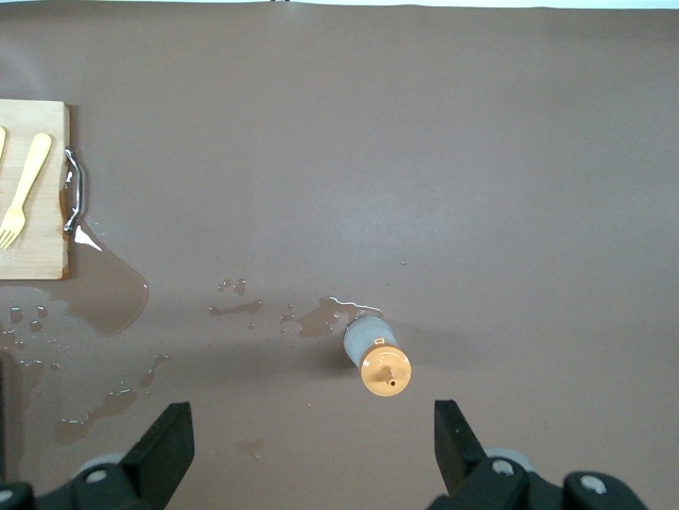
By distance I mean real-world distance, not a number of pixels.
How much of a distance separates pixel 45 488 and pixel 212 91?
0.595m

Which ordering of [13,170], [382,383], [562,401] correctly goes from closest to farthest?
[382,383], [13,170], [562,401]

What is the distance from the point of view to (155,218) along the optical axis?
0.569m

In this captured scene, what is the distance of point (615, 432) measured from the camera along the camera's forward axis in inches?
24.01

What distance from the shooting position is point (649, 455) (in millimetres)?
613

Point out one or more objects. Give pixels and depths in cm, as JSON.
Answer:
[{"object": "wooden cutting board", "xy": [33, 223], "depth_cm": 54.1}, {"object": "metal handle", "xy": [79, 189], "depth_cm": 55.7}, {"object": "sauce bottle", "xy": [379, 358], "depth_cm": 42.7}, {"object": "yellow fork", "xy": [24, 188], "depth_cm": 53.8}, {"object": "larger puddle", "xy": [111, 292], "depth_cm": 56.5}, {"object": "brown table", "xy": [424, 160], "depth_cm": 59.1}]

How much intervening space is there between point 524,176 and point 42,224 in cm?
67.3

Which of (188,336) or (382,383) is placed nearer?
(382,383)

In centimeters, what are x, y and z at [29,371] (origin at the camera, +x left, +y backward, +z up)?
(43.0, -55.9, -15.7)

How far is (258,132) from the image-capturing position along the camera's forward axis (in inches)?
22.71

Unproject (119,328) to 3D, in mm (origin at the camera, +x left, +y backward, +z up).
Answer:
(309, -566, -100)

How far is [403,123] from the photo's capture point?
0.589 metres

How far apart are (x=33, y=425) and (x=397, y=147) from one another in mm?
637

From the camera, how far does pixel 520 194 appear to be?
1.966ft

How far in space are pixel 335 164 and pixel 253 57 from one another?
189 mm

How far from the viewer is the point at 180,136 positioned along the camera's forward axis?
1.872 ft

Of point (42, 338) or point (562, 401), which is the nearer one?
point (42, 338)

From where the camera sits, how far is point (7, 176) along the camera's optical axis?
536 millimetres
